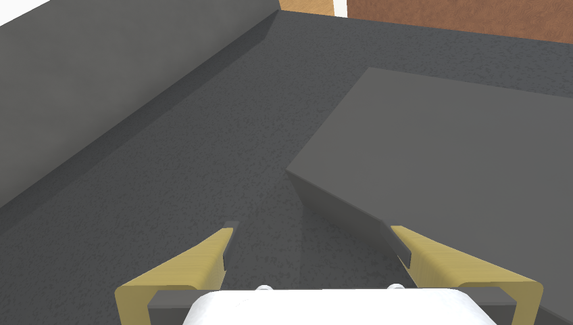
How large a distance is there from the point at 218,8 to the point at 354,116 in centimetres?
42.9

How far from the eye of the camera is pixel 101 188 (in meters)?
0.325

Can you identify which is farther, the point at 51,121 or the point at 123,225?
the point at 51,121

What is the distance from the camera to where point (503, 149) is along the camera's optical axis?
0.131 meters

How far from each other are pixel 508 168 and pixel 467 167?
0.062 feet

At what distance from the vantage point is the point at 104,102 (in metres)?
0.398

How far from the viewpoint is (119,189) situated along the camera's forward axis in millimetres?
313

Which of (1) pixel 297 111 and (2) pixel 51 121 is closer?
(1) pixel 297 111

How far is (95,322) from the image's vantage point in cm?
21.0

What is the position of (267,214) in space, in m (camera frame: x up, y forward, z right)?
(-0.053, 0.224, -0.020)

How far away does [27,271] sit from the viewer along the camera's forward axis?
0.272 meters

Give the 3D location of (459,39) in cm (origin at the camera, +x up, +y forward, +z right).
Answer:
(16.3, 29.3, 22.9)

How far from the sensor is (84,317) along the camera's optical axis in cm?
21.6

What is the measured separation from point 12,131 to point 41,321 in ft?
0.968

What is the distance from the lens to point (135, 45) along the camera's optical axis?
389 millimetres

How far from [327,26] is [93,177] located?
47.4 cm

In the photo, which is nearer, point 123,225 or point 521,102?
point 521,102
